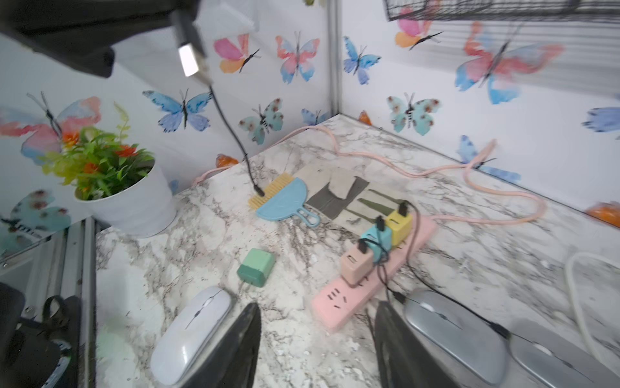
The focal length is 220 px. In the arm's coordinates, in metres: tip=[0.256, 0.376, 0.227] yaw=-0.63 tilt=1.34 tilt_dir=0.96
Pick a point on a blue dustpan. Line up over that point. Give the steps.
Blue dustpan: pixel (285, 205)
Where the gripper would land: below the image
Offset right in the image: about -0.075 m
Offset up in the image: about 0.287 m
Image right, in the arm's axes = (cos(yaw), sin(yaw)) = (cos(-0.63), sin(-0.63)) = (0.808, -0.589)
Image up, in the arm's axes = (-sin(yaw), cos(yaw)) = (0.589, 0.808)
Move = offset right * image right + offset up * image up = -0.075 * (0.808, -0.589) + 0.287 * (0.589, 0.808) = (0.108, 0.276) m
Target = tip + move = (0.256, 0.376) + (0.108, 0.276) = (0.364, 0.652) m
Length of the move = sqrt(0.108^2 + 0.276^2) = 0.296 m
Lined up already (within 0.02 m)? 0.296 >= 0.02, so no
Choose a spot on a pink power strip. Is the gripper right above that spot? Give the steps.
Pink power strip: pixel (339, 299)
Where the gripper would land: below the image
Offset right in the image: about 0.018 m
Offset up in the image: about 0.096 m
Image right, in the arm's axes = (cos(yaw), sin(yaw)) = (cos(-0.63), sin(-0.63)) = (0.808, -0.589)
Image up, in the arm's axes = (-sin(yaw), cos(yaw)) = (0.589, 0.808)
Move = offset right * image right + offset up * image up = 0.018 * (0.808, -0.589) + 0.096 * (0.589, 0.808) = (0.071, 0.067) m
Target = tip + move = (0.256, 0.376) + (0.071, 0.067) = (0.327, 0.443) m
Length of the move = sqrt(0.071^2 + 0.067^2) = 0.098 m
Lined up (within 0.02 m)? 0.098 >= 0.02, so no
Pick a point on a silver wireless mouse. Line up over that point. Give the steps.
Silver wireless mouse: pixel (446, 324)
Where the gripper would land: below the image
Offset right in the image: about 0.144 m
Offset up in the image: about 0.066 m
Image right, in the arm's axes = (cos(yaw), sin(yaw)) = (cos(-0.63), sin(-0.63)) = (0.808, -0.589)
Image up, in the arm's axes = (-sin(yaw), cos(yaw)) = (0.589, 0.808)
Move = offset right * image right + offset up * image up = 0.144 * (0.808, -0.589) + 0.066 * (0.589, 0.808) = (0.155, -0.031) m
Target = tip + move = (0.256, 0.376) + (0.155, -0.031) = (0.411, 0.345) m
Length of the move = sqrt(0.155^2 + (-0.031)^2) = 0.158 m
Lined up already (within 0.02 m)? 0.158 >= 0.02, so no
